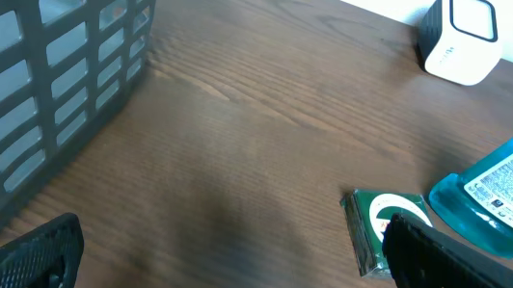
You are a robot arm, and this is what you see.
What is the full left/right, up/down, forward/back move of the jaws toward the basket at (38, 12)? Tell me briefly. To get to the basket: 7.4cm left, 5.7cm up and 5.4cm forward.
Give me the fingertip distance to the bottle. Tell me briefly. About 26.0cm.
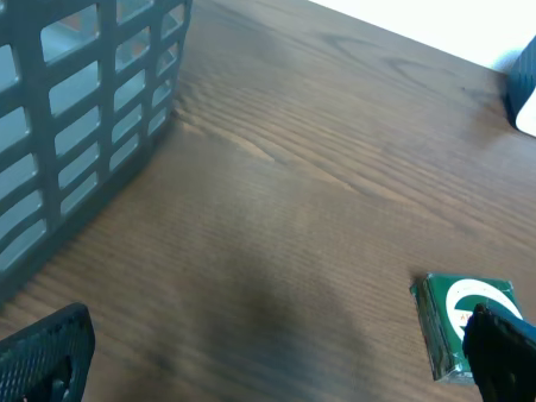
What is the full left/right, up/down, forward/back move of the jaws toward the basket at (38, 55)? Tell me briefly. To get to the basket: 7.4cm left, 5.7cm up and 5.4cm forward.
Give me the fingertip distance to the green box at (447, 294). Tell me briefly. About 18.9cm.
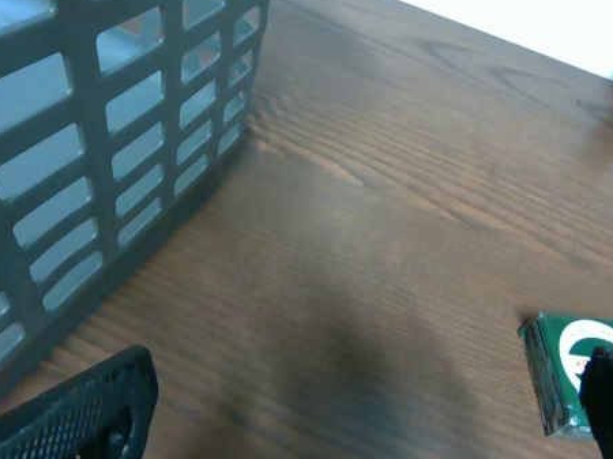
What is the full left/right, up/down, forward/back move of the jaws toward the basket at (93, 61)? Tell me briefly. To get to the basket: 7.4cm left, 5.7cm up and 5.4cm forward.
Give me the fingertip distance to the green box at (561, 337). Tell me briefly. About 19.0cm.
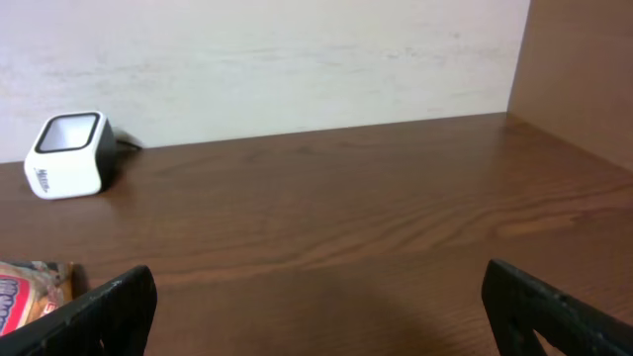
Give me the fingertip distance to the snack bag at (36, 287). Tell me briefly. About 27.3cm.
